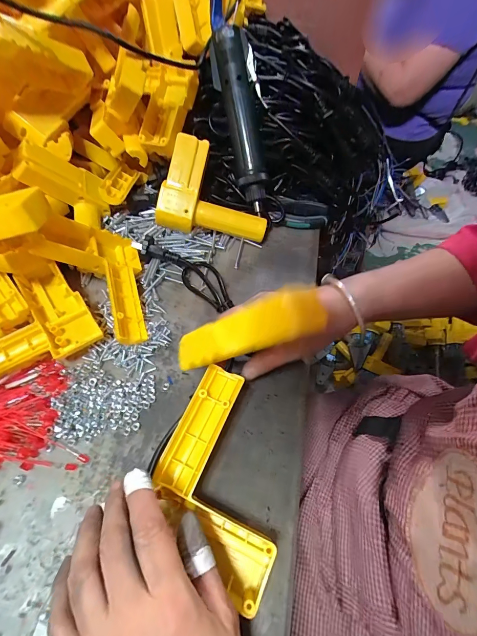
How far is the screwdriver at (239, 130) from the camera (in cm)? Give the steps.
Opposite edges: (223, 25), (259, 213)
True size across the line of sight ≈ 25.4 cm
Size in pixels = √((259 - 223)² + (213 - 25)²) = 191 px
Focal length ≈ 320 px
Distance from the camera = focal length × true size / size in pixels = 320 × 25.4 / 191 = 42.6 cm
